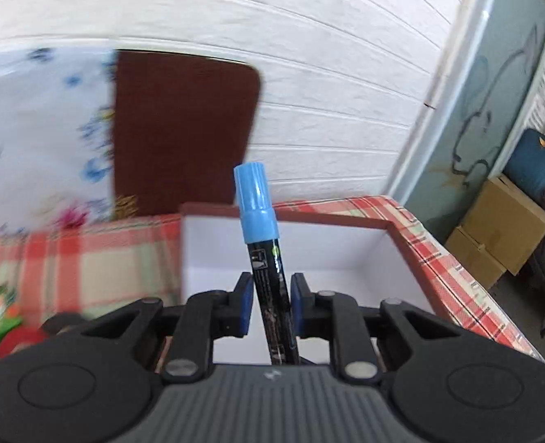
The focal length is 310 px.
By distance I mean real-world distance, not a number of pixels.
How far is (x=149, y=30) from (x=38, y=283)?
12.65 inches

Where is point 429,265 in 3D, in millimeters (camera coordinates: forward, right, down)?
(519, 295, 84)

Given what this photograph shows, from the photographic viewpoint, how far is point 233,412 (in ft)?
0.161

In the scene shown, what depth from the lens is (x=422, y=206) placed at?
94.6 cm

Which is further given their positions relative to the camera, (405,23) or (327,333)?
(405,23)

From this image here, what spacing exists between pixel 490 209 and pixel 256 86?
1182 mm

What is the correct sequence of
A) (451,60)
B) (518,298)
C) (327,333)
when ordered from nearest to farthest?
1. (327,333)
2. (451,60)
3. (518,298)

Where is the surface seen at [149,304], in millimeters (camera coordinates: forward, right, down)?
(90, -39, 27)

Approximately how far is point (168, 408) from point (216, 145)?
0.399m

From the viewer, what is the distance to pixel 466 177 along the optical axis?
105.4 cm

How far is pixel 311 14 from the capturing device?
370mm

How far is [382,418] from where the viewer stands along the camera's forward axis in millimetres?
46

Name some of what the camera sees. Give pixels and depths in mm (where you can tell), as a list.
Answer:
- light-blue cap [255,203]: 127 mm
- plaid tablecloth [74,265]: 309 mm
- red tape roll [16,344]

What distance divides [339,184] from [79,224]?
518mm

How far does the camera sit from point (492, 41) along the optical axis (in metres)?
0.602

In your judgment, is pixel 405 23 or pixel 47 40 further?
pixel 405 23

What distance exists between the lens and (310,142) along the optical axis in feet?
1.759

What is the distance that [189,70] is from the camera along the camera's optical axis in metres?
0.329
